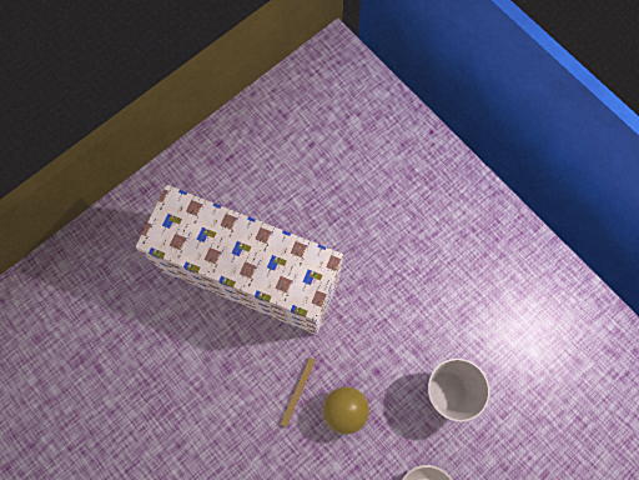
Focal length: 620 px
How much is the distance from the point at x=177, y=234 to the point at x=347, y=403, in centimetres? 32.8 cm
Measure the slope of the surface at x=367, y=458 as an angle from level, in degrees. 0 deg
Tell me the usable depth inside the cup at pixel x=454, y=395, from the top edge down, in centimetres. 8.1 cm
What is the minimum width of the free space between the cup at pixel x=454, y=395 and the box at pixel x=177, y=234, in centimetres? 17.1 cm
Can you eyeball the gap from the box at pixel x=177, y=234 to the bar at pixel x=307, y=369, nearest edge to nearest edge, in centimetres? 3.5 cm
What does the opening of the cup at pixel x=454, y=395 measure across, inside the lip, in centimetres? 7.9 cm
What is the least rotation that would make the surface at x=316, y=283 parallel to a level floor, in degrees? 0 deg
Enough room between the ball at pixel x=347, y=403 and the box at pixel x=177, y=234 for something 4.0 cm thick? yes
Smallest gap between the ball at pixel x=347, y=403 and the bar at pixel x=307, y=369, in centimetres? 4.0 cm
